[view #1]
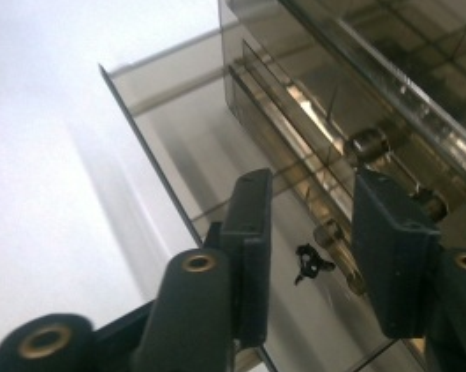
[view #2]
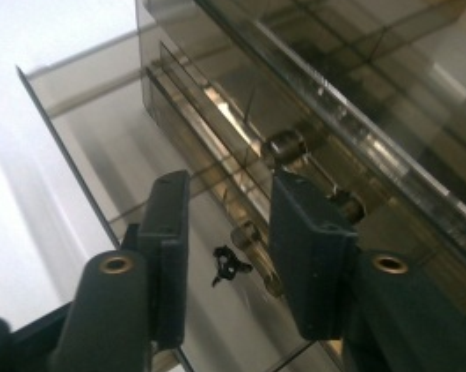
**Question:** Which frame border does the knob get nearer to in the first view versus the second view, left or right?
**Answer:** Right.

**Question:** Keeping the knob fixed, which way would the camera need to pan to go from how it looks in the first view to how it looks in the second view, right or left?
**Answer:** Right.

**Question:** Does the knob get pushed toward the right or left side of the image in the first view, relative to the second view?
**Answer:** Right.

